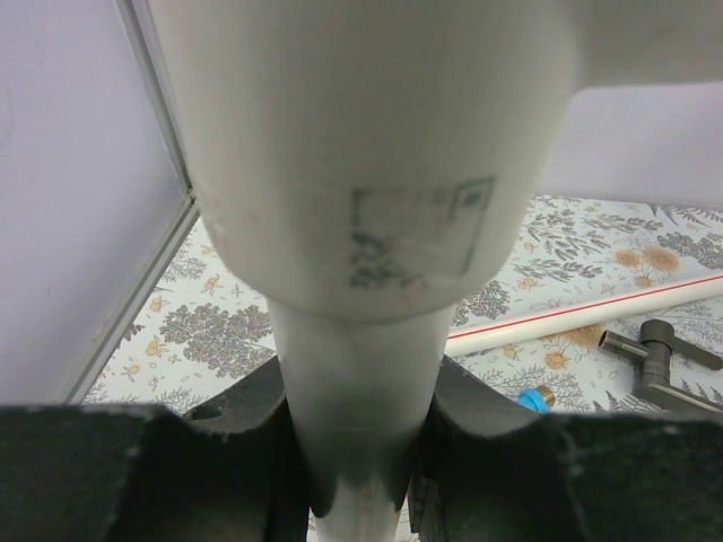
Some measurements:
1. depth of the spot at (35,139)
The depth is 403 mm.
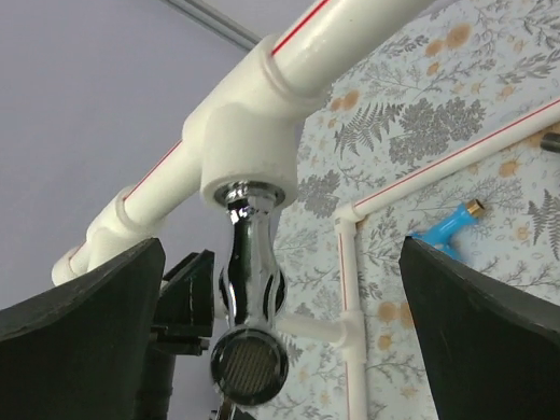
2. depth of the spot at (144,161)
The depth is 752 mm.
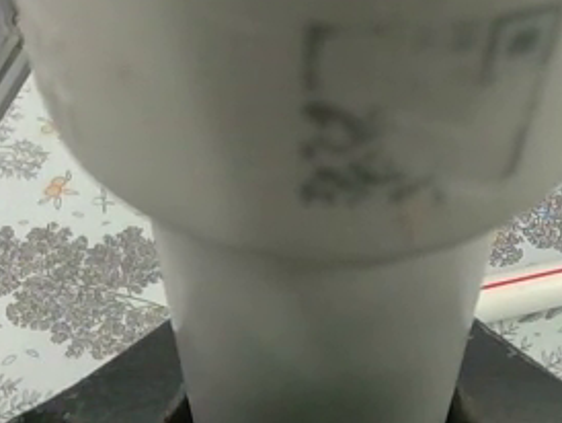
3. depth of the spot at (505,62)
The depth is 50 mm.
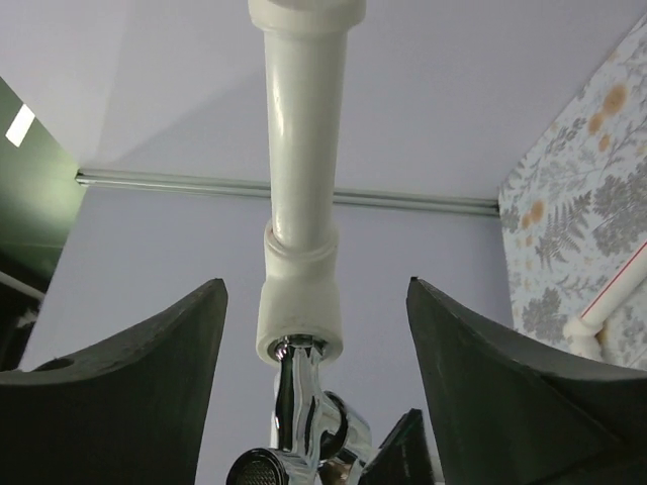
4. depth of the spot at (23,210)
The depth is 1713 mm.
